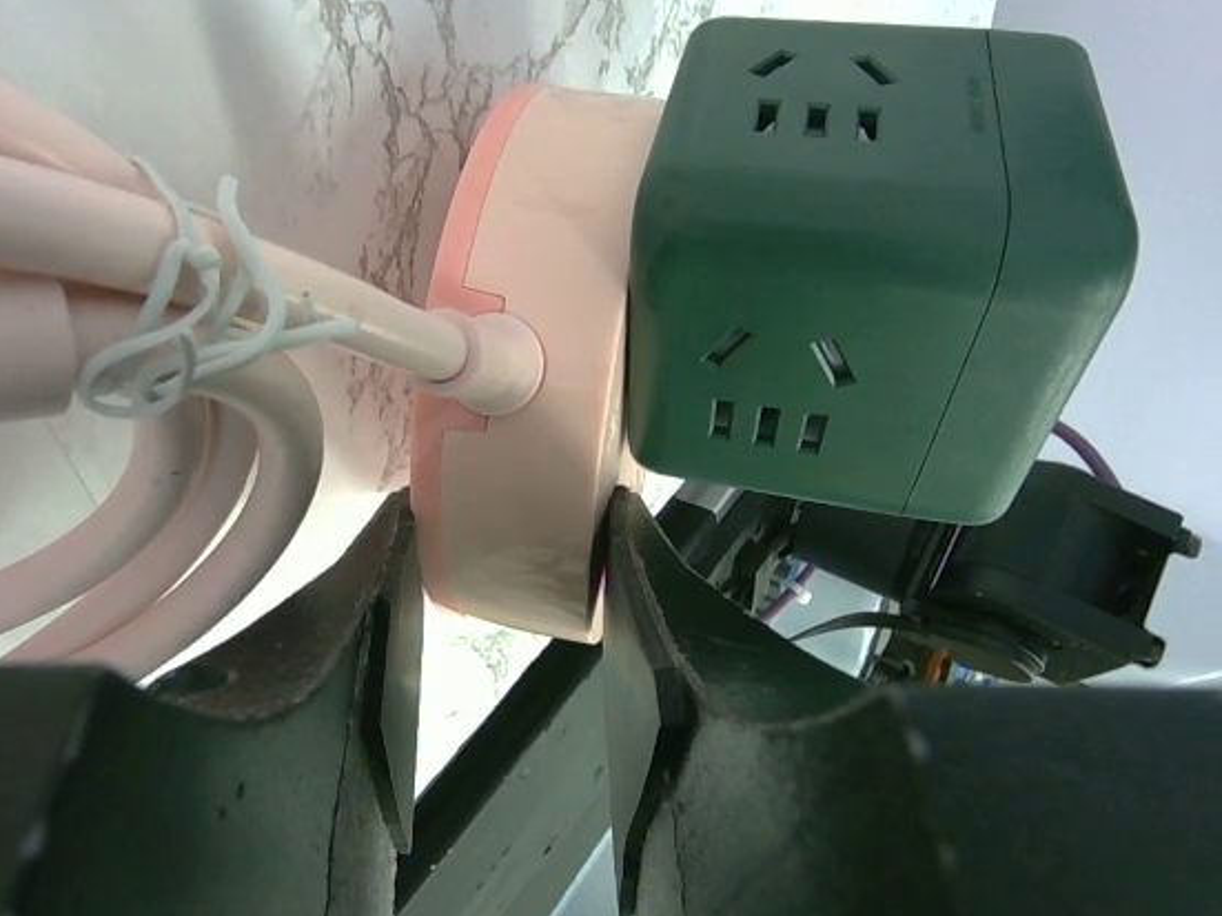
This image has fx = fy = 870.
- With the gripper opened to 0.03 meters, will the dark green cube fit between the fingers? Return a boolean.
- false
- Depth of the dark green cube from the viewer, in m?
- roughly 0.103 meters
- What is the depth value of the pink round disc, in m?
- roughly 0.121 meters
